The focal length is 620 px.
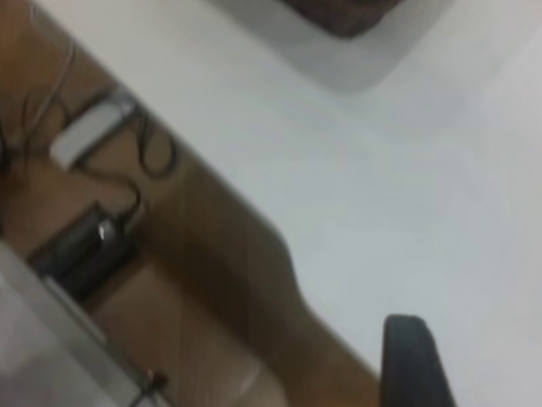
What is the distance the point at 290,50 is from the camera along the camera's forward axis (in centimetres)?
48.1

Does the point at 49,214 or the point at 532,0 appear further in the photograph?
the point at 49,214

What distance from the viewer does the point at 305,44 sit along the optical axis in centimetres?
48.3

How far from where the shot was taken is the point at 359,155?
0.452 metres

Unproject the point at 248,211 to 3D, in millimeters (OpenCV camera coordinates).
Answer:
(-16, 6, 444)

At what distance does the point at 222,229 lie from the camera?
1347mm

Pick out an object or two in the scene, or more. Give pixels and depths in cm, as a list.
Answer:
- white power strip (91, 130): 139.9 cm
- basket (344, 14): 40.3 cm

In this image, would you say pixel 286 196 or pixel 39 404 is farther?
pixel 39 404

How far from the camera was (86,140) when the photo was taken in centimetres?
139.2

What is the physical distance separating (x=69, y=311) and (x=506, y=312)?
538 millimetres

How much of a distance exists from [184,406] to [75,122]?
66.8cm

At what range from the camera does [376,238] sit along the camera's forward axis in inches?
16.96

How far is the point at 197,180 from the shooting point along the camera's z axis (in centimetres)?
138.9

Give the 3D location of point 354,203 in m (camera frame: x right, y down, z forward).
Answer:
(0.060, 0.000, 0.440)

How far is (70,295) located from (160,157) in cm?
36.1

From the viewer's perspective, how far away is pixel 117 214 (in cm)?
136.6

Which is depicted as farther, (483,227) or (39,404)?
(39,404)

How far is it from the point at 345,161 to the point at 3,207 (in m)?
1.131
